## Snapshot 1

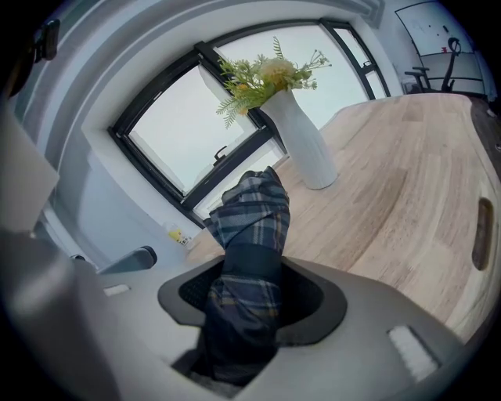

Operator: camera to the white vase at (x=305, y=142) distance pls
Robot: Roughly 21.5 centimeters
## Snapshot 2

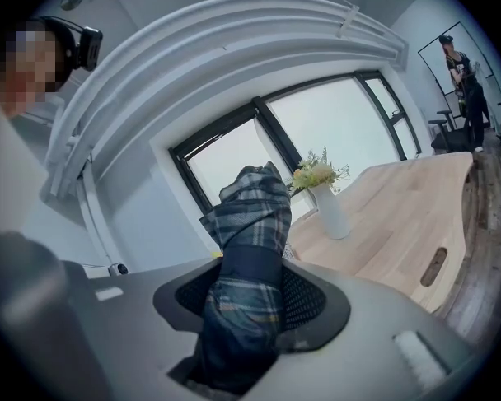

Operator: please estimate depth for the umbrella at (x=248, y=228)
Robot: Roughly 9.6 centimeters
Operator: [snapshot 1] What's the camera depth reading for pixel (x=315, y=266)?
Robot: Roughly 7.6 centimeters
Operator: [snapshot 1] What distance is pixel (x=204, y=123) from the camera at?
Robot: Roughly 72.3 centimeters
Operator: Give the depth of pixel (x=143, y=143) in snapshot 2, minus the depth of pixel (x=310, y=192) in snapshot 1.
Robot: 40.5 centimeters
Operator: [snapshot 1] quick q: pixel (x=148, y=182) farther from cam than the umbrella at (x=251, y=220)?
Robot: Yes
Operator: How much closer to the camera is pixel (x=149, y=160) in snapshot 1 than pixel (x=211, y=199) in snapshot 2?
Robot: 40.4 centimeters
